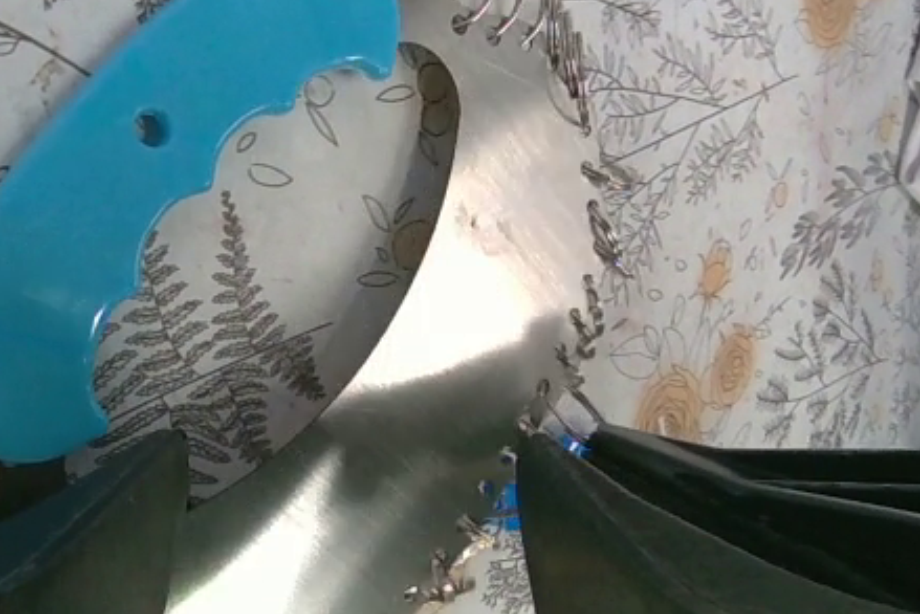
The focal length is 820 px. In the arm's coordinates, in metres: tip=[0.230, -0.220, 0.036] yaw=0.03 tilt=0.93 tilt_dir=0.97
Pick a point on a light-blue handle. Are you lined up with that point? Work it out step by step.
Light-blue handle: pixel (290, 7)
Spot straight below the gripper: (271, 416)
Offset right in the image ≈ 0.001 m
Offset up in the image ≈ 0.080 m
Image right, in the arm's axes = (cos(yaw), sin(yaw)) = (cos(0.03), sin(0.03)) = (1.000, 0.030)
Image up, in the arm's axes = (-sin(yaw), cos(yaw)) = (-0.030, 1.000)
Move = offset right * image right + offset up * image up = 0.001 * (1.000, 0.030) + 0.080 * (-0.030, 1.000) = (-0.001, 0.080) m
Target = tip + move = (0.230, -0.220) + (-0.001, 0.080) = (0.229, -0.140) m
Distance to move = sqrt((-0.001)^2 + 0.080^2) = 0.080 m
Lined up (within 0.02 m)? 0.080 >= 0.02, so no
